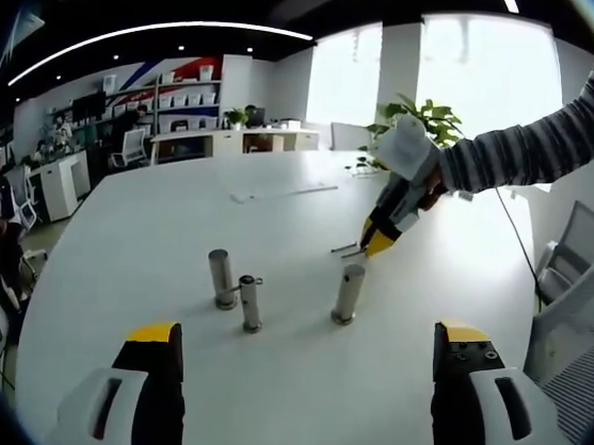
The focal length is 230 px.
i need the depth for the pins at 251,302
17.9 cm.
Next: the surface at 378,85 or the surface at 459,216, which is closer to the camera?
The surface at 459,216.
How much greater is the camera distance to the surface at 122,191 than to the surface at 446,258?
20.7 cm.
